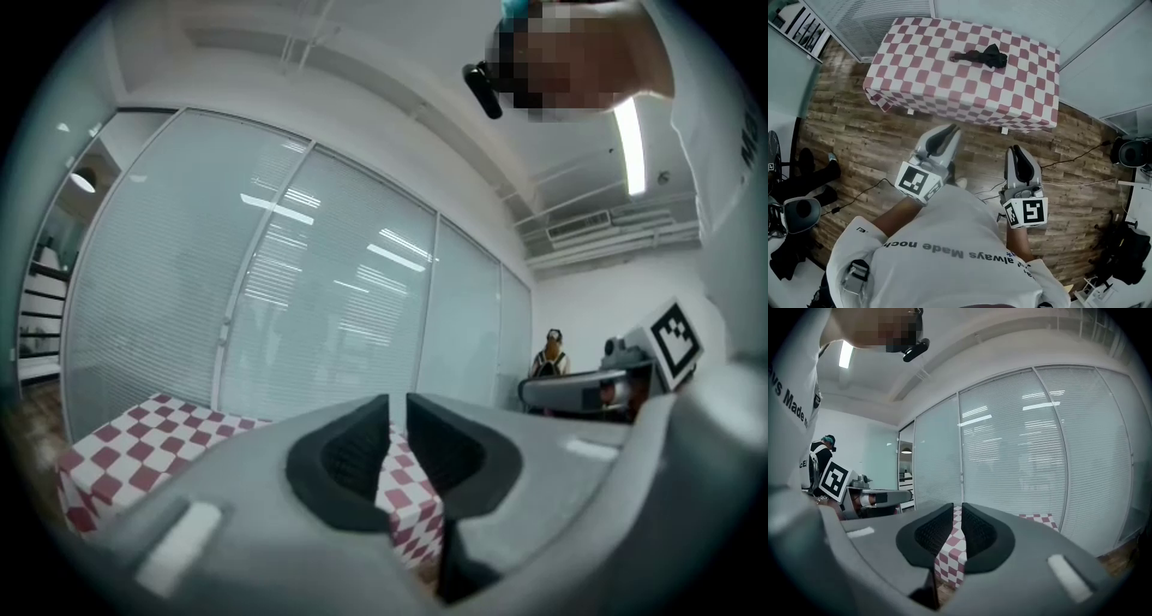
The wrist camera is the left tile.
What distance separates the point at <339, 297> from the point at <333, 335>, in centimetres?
Just about 21.3 centimetres.
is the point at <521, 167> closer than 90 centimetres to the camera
No.
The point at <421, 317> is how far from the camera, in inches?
51.6 inches from the camera.
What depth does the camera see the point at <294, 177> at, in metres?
I'd say 0.913 metres.
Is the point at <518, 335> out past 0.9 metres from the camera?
Yes.
